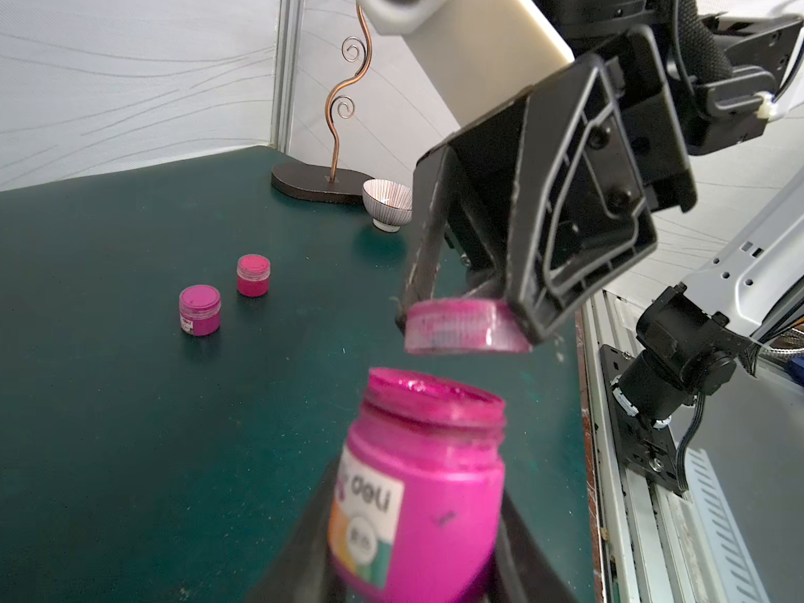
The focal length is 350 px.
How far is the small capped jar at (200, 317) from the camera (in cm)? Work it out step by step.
Physical size: about 4.5 cm
Opposite edges: (200, 285), (200, 336)
Size in the image = 336 - 285 = 51 px
Distance from the camera = focal length * physical size / size in the image = 350 * 4.5 / 51 = 30.9 cm
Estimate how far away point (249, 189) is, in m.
0.588
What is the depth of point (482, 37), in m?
0.127
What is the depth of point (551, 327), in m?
0.092
